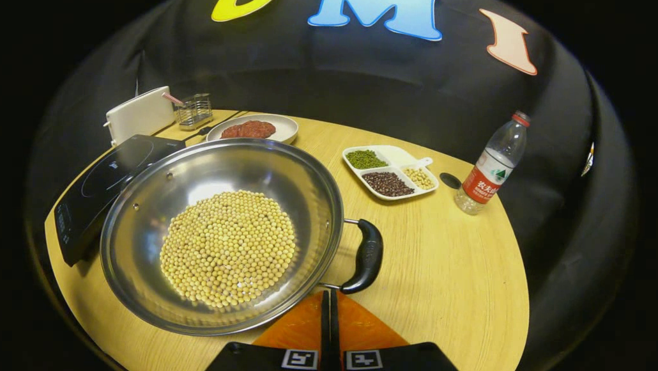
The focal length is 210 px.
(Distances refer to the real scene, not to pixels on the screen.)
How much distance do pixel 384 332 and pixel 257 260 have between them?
15.8cm

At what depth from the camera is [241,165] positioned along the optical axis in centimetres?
27.1

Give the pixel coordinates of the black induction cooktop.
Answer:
(105, 183)

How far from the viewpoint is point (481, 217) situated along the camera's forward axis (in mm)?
306

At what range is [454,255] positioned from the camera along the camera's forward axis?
0.236m

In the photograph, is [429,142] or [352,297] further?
[429,142]

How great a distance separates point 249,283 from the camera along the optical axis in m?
0.171

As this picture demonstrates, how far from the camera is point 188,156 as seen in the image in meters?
0.242

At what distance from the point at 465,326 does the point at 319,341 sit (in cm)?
20.9

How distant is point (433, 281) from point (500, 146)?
0.821 ft

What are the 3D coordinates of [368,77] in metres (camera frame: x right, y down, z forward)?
(0.105, -0.333, 0.477)

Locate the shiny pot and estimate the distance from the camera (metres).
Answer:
(220, 228), 0.220 metres

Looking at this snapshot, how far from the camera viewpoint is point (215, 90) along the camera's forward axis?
60.2 centimetres

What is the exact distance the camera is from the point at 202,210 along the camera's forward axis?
23.7cm

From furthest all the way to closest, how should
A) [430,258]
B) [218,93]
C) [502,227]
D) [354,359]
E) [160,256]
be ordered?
[218,93]
[502,227]
[430,258]
[160,256]
[354,359]

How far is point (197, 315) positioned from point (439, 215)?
36.3 centimetres

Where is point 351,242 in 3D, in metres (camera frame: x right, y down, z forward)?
(0.028, 0.080, 0.248)

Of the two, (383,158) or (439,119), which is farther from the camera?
(439,119)

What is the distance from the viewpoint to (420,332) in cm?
14.6
